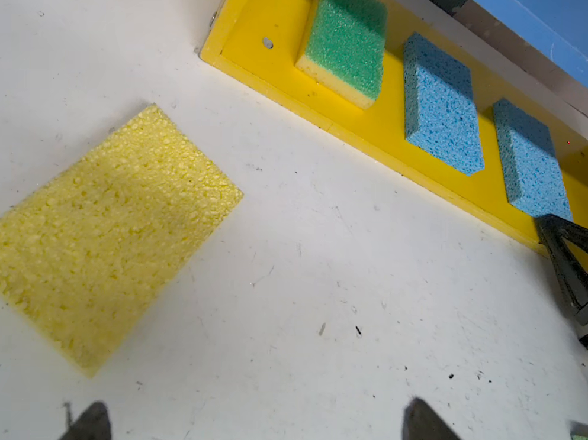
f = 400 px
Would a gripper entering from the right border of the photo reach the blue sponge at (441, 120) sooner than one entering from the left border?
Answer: yes
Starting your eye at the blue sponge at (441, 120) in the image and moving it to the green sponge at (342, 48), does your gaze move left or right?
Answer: left
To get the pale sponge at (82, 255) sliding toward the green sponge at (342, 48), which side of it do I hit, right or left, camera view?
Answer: left
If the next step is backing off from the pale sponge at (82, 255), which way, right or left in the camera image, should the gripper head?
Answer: right
